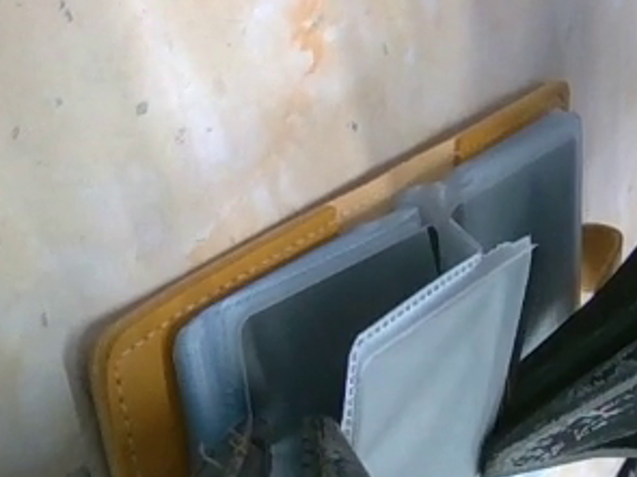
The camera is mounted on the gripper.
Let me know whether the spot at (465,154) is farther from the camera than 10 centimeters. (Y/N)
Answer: Y
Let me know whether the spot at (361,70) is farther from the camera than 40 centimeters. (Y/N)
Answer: N
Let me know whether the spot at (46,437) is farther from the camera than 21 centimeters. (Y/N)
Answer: N
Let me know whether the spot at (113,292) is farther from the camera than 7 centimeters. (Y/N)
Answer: Y
